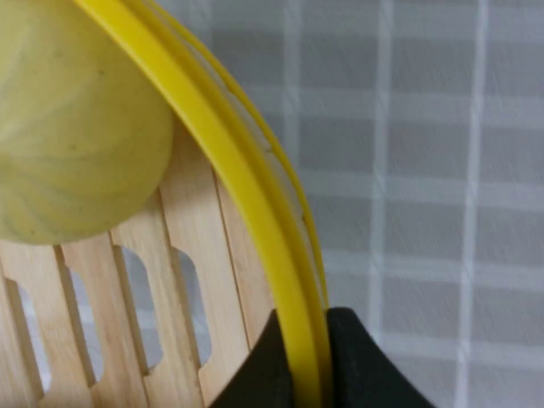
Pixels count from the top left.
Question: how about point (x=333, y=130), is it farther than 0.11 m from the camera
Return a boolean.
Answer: true

